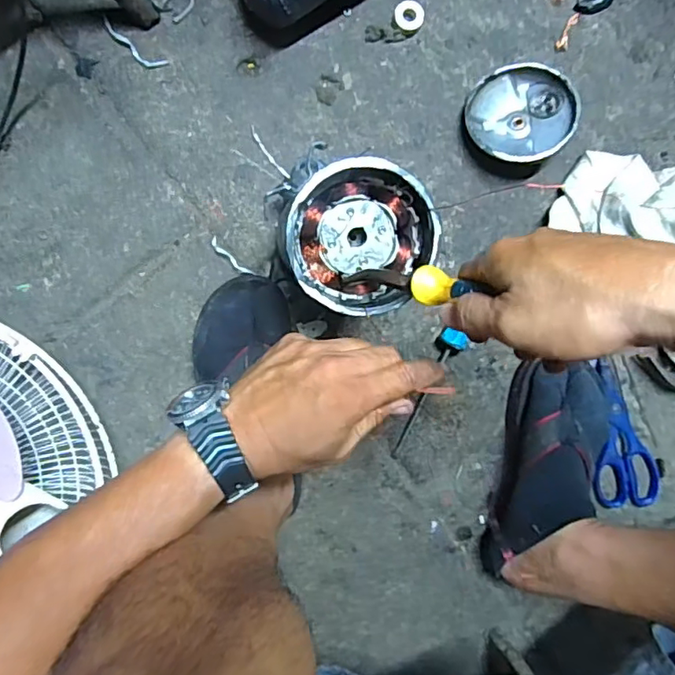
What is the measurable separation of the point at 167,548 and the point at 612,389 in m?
0.518

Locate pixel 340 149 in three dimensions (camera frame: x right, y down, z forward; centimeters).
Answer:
(0.3, -20.8, 58.9)

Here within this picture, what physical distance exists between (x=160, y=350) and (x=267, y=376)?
0.274 meters

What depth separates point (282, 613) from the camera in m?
0.311

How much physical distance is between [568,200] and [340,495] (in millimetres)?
414

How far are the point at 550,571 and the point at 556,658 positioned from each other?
0.292m

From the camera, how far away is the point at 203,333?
0.576 meters

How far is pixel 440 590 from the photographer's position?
687mm

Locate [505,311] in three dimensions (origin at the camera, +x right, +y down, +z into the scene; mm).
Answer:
(87, -15, 298)

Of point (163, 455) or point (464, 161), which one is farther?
point (464, 161)

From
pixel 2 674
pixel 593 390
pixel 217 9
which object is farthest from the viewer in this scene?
pixel 593 390

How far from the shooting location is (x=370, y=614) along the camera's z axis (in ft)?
2.272

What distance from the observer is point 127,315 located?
593mm

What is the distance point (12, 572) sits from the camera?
1.033 feet

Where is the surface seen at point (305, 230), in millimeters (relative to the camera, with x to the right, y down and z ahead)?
(-25, -84, 422)

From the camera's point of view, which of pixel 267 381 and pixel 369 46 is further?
pixel 369 46

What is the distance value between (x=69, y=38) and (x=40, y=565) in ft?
1.678

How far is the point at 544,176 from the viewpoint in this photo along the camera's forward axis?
24.17 inches

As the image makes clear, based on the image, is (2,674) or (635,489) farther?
(635,489)

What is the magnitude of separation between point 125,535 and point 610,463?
559mm

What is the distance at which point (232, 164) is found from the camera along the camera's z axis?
57.5 cm

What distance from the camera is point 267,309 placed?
0.564m

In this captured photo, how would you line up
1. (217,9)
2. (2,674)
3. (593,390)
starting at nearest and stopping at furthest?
(2,674), (217,9), (593,390)
